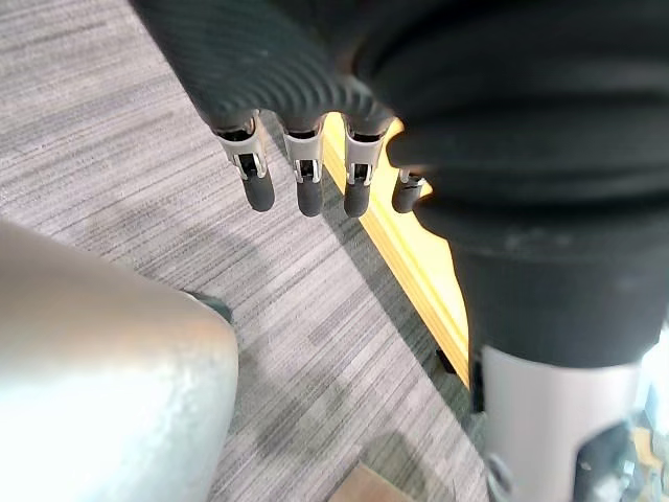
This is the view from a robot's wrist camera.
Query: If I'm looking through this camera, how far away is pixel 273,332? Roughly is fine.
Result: roughly 22in
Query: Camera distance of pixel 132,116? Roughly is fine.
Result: roughly 20in
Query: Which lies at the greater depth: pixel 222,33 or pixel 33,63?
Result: pixel 33,63
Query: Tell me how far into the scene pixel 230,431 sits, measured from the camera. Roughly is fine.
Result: roughly 19in
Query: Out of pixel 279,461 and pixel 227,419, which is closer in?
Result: pixel 227,419
